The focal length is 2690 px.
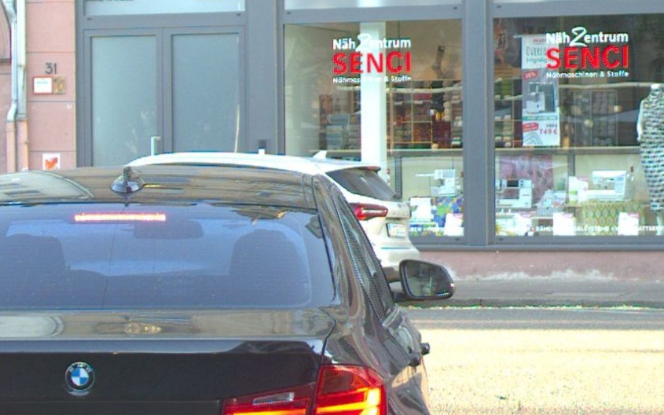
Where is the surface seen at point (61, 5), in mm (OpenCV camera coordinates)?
(-3040, -2249, 30307)

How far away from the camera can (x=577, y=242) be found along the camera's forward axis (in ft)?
93.0

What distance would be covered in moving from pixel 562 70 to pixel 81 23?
5452mm

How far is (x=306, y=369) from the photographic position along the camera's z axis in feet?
22.4

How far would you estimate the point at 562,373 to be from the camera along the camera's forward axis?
631 inches

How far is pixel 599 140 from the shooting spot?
31.2 metres

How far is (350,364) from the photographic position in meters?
6.92

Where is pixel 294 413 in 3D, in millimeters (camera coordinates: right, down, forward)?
(-95, 515, 6805)

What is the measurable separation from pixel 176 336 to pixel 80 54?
77.4 feet

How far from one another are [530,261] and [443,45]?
469 centimetres

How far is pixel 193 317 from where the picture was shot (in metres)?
7.04

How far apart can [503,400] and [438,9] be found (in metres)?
14.7

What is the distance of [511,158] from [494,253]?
3.34 feet

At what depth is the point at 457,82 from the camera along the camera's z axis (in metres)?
32.0

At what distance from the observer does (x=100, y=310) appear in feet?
22.7

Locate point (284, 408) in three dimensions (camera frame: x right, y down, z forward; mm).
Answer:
(-118, 501, 6773)

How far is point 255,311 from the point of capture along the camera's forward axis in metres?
6.97

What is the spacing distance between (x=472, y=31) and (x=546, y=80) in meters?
3.33
